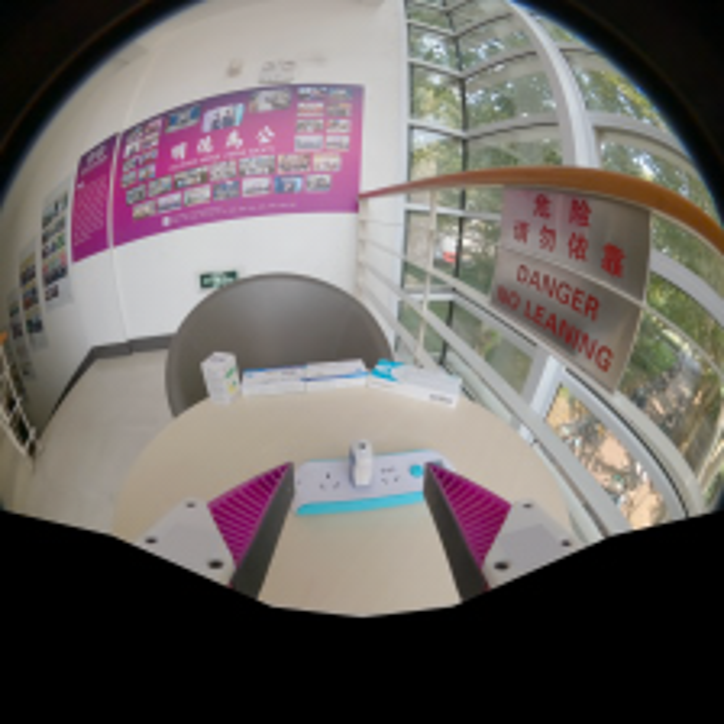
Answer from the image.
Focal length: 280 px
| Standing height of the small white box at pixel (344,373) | 2 cm |
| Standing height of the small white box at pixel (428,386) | 3 cm |
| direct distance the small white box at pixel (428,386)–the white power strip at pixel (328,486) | 26 cm |
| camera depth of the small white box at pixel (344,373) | 50 cm |
